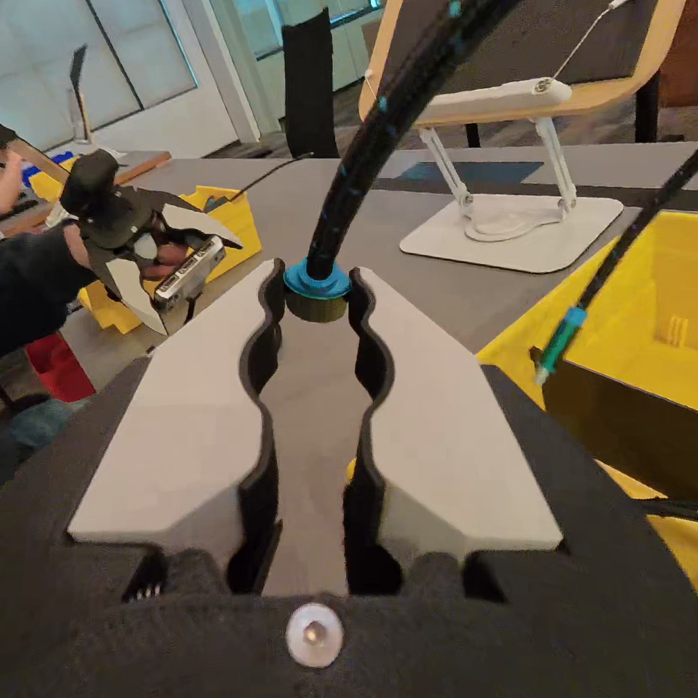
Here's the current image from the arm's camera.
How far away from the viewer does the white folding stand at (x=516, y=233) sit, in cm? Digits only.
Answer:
56.2
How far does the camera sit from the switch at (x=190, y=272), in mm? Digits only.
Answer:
465
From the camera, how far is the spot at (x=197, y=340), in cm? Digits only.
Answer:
9.7
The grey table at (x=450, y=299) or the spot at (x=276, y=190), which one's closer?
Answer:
grey table at (x=450, y=299)
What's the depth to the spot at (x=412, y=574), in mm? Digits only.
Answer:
62
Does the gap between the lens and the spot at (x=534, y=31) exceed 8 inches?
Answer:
yes
